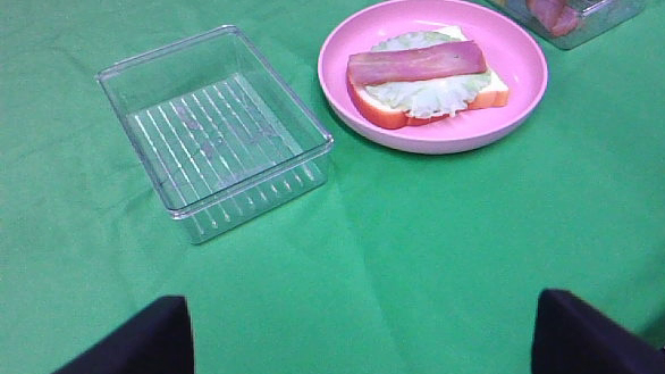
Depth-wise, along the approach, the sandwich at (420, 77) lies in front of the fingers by 40.7 cm.
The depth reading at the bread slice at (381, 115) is 49.4 cm.
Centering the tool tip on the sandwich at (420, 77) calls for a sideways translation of 6.0 cm right.
